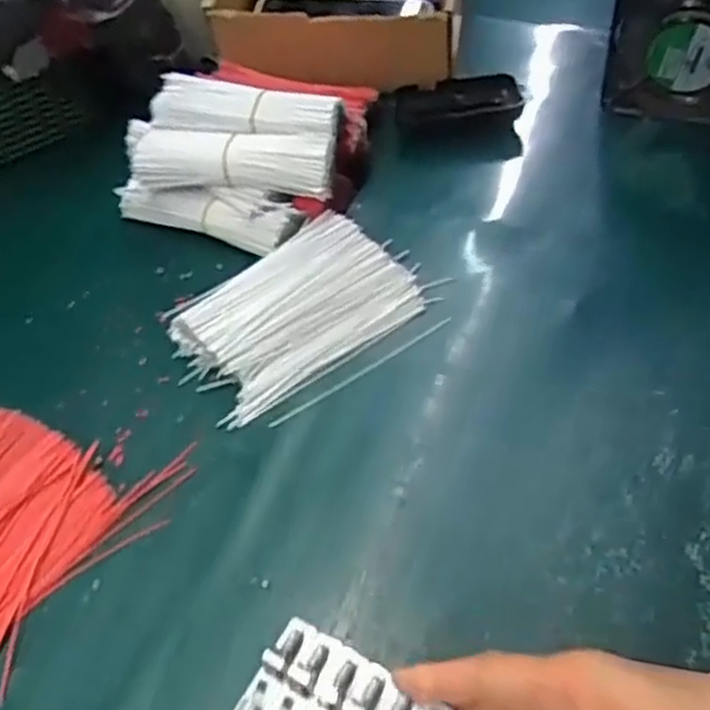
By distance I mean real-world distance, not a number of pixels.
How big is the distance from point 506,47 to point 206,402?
487 mm

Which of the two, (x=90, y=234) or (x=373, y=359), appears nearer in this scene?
(x=373, y=359)

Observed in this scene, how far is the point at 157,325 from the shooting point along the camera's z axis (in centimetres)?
56.3

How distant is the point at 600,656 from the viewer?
1.065 feet

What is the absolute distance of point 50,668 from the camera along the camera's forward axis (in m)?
0.419

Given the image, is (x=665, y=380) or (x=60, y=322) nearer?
(x=665, y=380)

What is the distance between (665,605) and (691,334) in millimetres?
193

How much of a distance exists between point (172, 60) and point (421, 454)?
467 millimetres

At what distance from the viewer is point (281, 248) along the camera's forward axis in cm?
57.7

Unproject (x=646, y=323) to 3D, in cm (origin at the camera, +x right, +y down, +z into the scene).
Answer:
(19.4, -2.1, 53.1)

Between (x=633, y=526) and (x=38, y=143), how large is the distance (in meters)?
0.577

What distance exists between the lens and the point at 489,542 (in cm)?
43.9

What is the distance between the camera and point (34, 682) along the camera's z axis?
16.29 inches

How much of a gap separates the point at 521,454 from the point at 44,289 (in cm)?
36.9

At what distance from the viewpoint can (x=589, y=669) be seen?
32.0cm

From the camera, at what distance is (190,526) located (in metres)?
0.458

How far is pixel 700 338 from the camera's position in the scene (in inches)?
20.47

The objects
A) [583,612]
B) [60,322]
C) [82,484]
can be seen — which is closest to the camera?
[583,612]

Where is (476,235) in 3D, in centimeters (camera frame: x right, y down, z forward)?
(9.1, -9.0, 59.3)

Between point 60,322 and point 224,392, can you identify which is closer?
point 224,392

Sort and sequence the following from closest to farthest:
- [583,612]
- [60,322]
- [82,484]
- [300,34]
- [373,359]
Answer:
[583,612]
[82,484]
[373,359]
[60,322]
[300,34]

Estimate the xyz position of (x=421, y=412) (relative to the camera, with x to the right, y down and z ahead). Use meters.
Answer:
(0.042, 0.035, 0.502)

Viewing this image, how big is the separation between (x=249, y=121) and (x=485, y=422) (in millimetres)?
294
